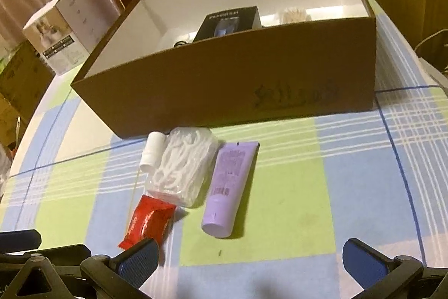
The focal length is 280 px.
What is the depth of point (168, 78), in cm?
27.1
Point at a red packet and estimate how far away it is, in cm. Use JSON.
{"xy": [148, 220], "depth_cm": 26.3}
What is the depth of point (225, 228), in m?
0.242
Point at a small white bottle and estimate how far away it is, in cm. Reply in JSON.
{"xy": [151, 149], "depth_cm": 32.1}
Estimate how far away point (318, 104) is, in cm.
28.9
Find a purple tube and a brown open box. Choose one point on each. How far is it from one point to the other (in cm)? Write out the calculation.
Purple tube: pixel (229, 183), depth ≈ 26.6 cm
Brown open box: pixel (236, 88), depth ≈ 28.0 cm
Difference in the image plane ≈ 9.6 cm
Depth difference = 28.0 - 26.6 = 1.4 cm
Straight-line distance = sqrt(difference in the image plane^2 + depth difference^2) = sqrt(9.6^2 + 1.4^2) = 9.7 cm
